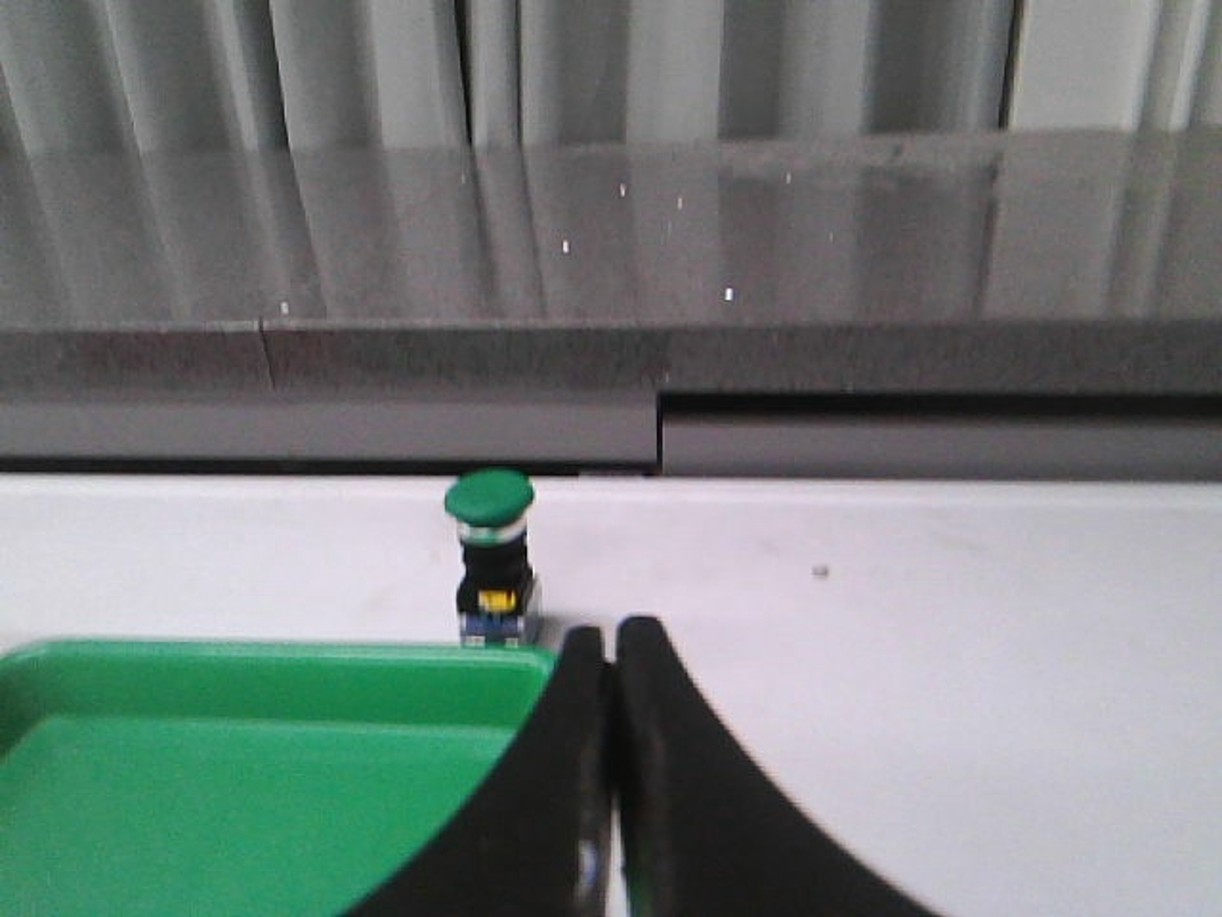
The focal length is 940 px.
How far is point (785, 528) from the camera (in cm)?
50.5
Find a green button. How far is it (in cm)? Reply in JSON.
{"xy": [489, 497], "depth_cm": 38.9}
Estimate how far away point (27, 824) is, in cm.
34.2
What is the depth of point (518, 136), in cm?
101.7
